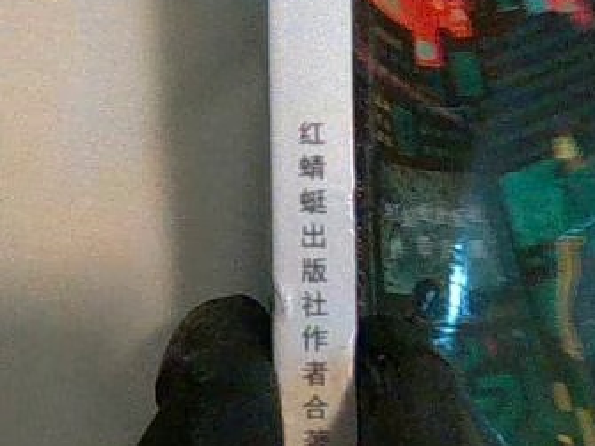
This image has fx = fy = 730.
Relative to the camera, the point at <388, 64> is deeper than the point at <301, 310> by 42 mm.
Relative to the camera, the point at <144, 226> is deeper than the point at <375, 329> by 27 mm.
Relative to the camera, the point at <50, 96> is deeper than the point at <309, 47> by 32 mm.
